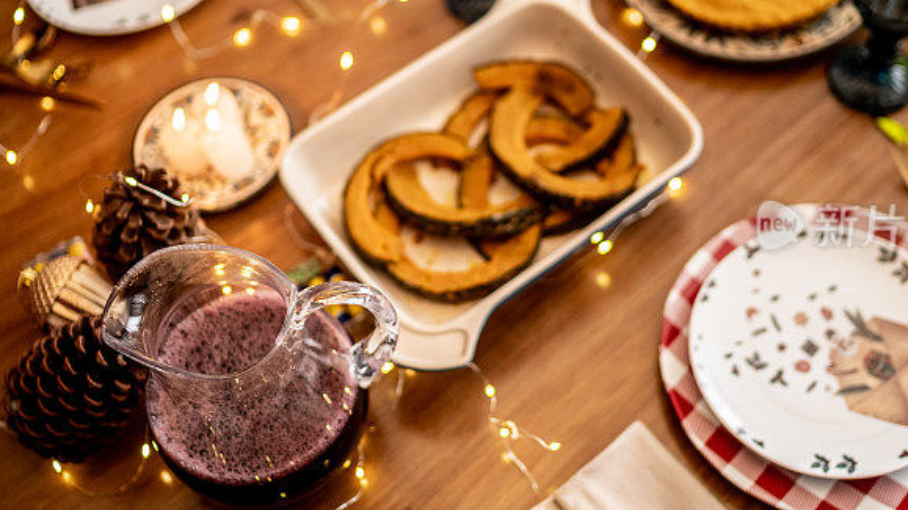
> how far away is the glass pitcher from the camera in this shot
Roughly 905 millimetres.
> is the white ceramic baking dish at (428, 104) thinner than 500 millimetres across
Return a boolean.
True
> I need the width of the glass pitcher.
Roughly 189 millimetres.
